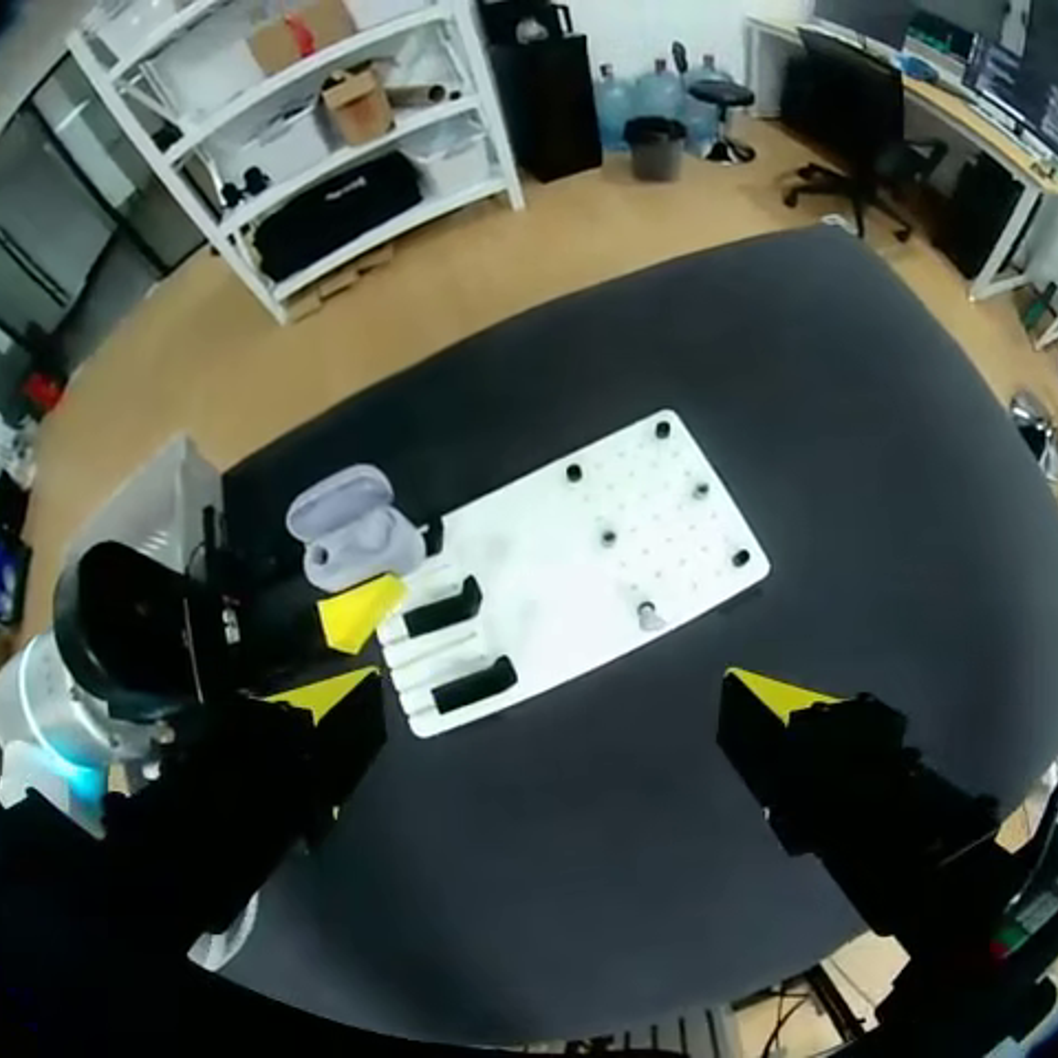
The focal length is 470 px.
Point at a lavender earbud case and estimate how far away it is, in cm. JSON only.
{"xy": [353, 527], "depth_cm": 17.8}
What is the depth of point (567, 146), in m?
1.578
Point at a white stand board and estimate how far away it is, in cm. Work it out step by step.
Position in the image: (668, 472)
Edges: (512, 483), (600, 666)
Apparent span = sqrt((600 - 512)^2 + (666 - 483)^2) = 203 px
Physical span: about 15.9 cm
Depth = focal length * physical span / apparent span = 470 * 15.9 / 203 = 36.8 cm
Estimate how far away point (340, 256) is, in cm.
152.9
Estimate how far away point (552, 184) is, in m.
1.706
